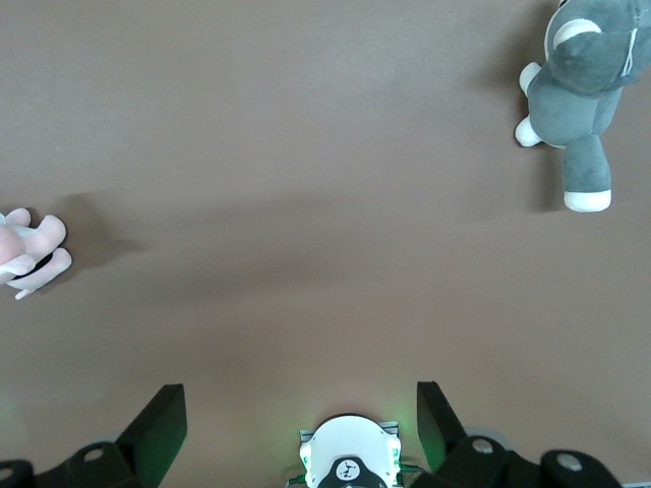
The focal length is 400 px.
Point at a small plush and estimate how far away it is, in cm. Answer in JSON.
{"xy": [597, 40], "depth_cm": 39.7}
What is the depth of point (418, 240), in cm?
61.8
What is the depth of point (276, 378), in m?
0.70
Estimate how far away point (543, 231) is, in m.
0.61
